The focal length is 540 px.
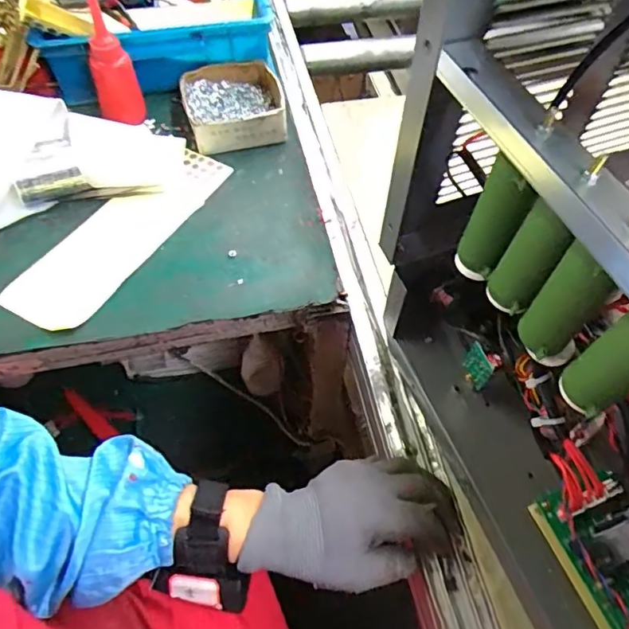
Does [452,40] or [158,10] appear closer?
[452,40]

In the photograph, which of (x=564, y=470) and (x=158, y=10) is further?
(x=158, y=10)

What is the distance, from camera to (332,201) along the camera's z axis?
24.02 inches

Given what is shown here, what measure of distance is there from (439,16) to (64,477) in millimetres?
365

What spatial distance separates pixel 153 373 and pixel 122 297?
0.44m

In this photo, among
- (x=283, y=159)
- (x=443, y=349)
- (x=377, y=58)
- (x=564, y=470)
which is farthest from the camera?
(x=377, y=58)

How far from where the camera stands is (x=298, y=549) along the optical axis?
37.0 cm

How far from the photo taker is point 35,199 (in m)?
0.54

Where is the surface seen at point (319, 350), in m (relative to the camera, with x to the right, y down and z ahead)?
(0.006, 0.038, 0.578)

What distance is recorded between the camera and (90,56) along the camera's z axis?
1.866ft

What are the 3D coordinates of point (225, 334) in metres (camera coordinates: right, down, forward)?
(-0.085, 0.019, 0.522)

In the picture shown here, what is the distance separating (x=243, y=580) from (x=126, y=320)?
23.7 cm

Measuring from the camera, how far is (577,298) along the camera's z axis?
0.27 metres

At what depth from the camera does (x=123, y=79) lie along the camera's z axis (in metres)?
0.59

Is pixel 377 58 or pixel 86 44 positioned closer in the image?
pixel 86 44

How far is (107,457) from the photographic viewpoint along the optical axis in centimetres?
38.9

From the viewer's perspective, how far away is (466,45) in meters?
0.31

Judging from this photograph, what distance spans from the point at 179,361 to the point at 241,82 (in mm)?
463

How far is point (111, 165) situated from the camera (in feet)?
1.84

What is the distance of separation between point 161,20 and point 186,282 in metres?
0.38

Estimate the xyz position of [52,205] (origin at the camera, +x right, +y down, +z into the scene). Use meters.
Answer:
(-0.268, -0.112, 0.558)

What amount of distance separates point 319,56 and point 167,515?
683 millimetres

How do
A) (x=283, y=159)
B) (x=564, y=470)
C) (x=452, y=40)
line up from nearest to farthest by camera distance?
1. (x=452, y=40)
2. (x=564, y=470)
3. (x=283, y=159)
